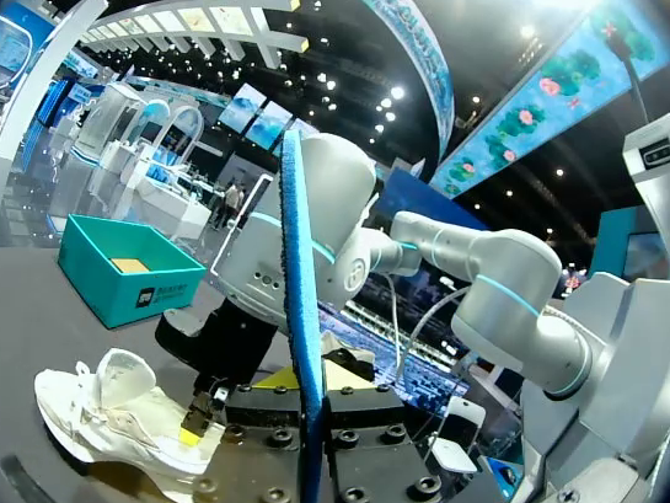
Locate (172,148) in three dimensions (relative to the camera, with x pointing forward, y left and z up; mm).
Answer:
(4738, 3635, 2410)

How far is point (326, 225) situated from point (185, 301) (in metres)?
0.670

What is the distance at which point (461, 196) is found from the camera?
6.141 meters

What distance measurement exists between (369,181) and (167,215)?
491.8 cm

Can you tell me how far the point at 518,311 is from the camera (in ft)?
0.897

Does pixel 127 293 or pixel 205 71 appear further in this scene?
pixel 205 71

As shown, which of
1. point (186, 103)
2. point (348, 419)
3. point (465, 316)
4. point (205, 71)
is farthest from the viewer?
point (205, 71)

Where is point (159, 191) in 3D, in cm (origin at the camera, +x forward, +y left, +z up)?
(396.8, 325.7, 118.1)

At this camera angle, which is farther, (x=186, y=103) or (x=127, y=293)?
(x=186, y=103)

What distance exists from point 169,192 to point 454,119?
5.798 m

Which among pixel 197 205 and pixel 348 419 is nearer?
pixel 348 419

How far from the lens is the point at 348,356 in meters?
1.677

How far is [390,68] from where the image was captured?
384.2cm

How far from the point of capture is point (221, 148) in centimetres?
613.0

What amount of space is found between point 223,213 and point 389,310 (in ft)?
16.182

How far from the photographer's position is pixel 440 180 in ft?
19.379

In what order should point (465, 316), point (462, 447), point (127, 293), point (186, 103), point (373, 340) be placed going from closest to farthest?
point (465, 316) < point (127, 293) < point (462, 447) < point (373, 340) < point (186, 103)

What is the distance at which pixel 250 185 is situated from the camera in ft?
20.578

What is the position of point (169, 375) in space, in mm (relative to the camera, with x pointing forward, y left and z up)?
(408, 339, -249)

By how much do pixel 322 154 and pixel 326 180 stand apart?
1.09 inches

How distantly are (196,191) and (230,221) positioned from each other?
1228 mm

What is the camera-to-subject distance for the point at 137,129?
4032 mm

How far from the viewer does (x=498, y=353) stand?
0.935ft
